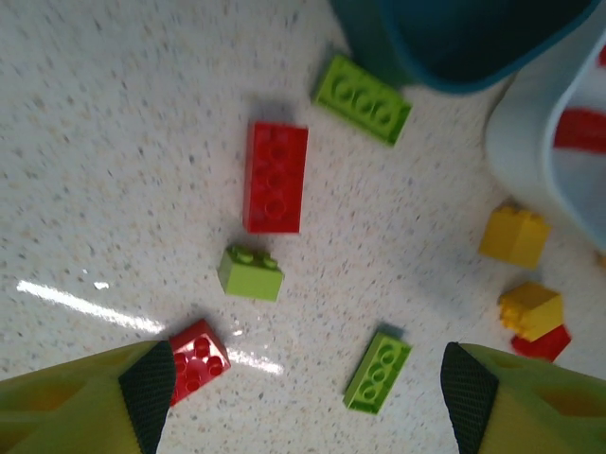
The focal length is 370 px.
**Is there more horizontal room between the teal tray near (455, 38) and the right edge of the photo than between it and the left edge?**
no

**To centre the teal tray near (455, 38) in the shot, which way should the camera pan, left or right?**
right

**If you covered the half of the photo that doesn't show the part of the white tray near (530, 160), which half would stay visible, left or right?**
right

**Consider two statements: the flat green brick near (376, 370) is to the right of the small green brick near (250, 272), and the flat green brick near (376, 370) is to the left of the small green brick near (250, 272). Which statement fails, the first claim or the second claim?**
the second claim

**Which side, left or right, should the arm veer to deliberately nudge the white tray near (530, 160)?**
right

